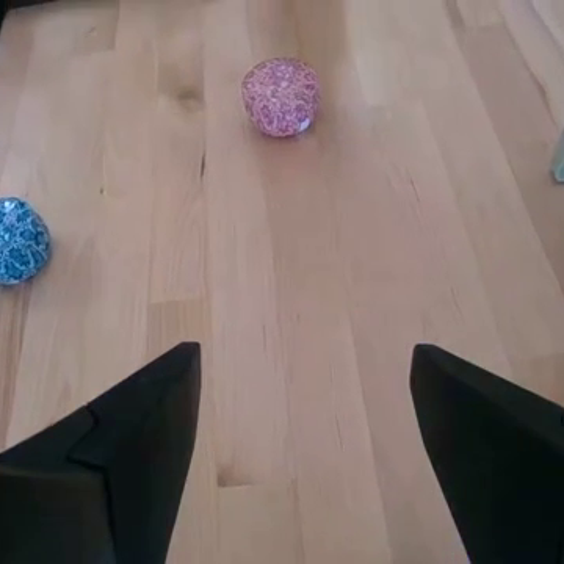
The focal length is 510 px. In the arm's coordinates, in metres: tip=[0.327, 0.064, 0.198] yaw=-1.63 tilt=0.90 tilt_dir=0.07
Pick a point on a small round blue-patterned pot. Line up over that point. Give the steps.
Small round blue-patterned pot: at (3, 235)
Going straight down, the gripper lands at: (339, 497)
Gap right in the image: about -0.229 m
Gap up in the image: about 0.173 m
Image right, in the arm's axes = (cos(yaw), sin(yaw)) = (cos(-1.63), sin(-1.63)) = (-0.059, -0.998)
Image up, in the arm's axes = (-sin(yaw), cos(yaw)) = (0.998, -0.059)
Move = gap right * image right + gap up * image up = -0.229 * (-0.059, -0.998) + 0.173 * (0.998, -0.059) = (0.186, 0.218) m
Target = tip + move = (0.327, 0.064) + (0.186, 0.218) = (0.513, 0.282) m
Length of the move = sqrt(0.186^2 + 0.218^2) = 0.287 m
Lined up before the move (within 0.02 m)? 0.287 >= 0.02, so no
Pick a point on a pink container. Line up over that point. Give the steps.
Pink container: at (282, 96)
Going straight down, the gripper lands at: (339, 497)
Gap right in the image: about -0.023 m
Gap up in the image: about 0.289 m
Image right, in the arm's axes = (cos(yaw), sin(yaw)) = (cos(-1.63), sin(-1.63)) = (-0.059, -0.998)
Image up, in the arm's axes = (-sin(yaw), cos(yaw)) = (0.998, -0.059)
Move = gap right * image right + gap up * image up = -0.023 * (-0.059, -0.998) + 0.289 * (0.998, -0.059) = (0.290, 0.006) m
Target = tip + move = (0.327, 0.064) + (0.290, 0.006) = (0.617, 0.070) m
Length of the move = sqrt(0.290^2 + 0.006^2) = 0.290 m
Lined up before the move (within 0.02 m)? 0.290 >= 0.02, so no
